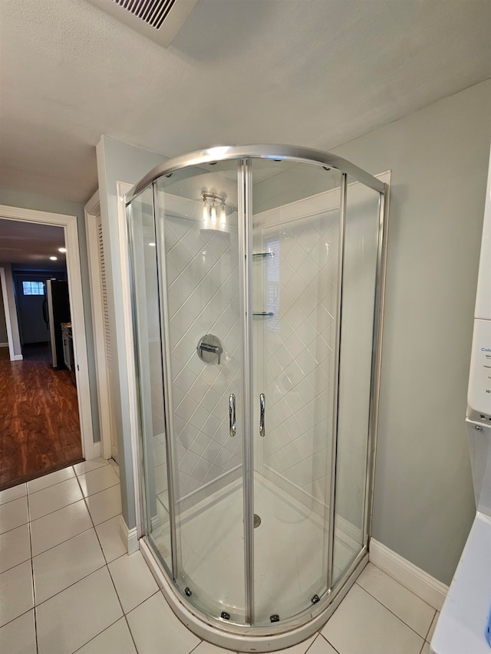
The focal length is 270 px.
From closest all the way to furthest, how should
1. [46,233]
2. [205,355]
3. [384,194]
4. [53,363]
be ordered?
[384,194] → [205,355] → [46,233] → [53,363]

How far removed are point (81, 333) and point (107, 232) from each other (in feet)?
4.68

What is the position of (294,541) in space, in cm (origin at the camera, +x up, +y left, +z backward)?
(-137, -32, -170)

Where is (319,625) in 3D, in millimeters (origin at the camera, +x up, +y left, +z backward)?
(-1417, -351, -1271)

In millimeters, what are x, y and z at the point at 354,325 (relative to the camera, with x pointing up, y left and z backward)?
(9, -637, -1561)

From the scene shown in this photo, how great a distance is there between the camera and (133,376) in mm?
1637

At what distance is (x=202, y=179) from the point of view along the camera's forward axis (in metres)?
1.29

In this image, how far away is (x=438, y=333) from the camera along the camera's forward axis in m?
1.27

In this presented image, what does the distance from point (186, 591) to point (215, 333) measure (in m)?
1.39

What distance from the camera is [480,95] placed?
3.54ft

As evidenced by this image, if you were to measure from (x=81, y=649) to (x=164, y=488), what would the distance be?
2.23 ft

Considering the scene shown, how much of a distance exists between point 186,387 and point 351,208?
4.75 ft

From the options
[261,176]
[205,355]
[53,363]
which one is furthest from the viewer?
[53,363]

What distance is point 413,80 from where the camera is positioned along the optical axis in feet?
3.52

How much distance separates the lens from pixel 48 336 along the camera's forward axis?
819 centimetres

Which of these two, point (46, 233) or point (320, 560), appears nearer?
point (320, 560)

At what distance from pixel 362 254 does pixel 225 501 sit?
188 cm

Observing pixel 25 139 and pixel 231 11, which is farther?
pixel 25 139

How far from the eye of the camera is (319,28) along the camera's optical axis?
2.82 ft

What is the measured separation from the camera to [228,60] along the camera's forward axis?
3.22 ft

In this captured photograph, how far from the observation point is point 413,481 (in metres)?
1.39

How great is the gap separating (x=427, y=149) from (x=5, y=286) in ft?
27.1

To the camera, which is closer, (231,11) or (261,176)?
(231,11)
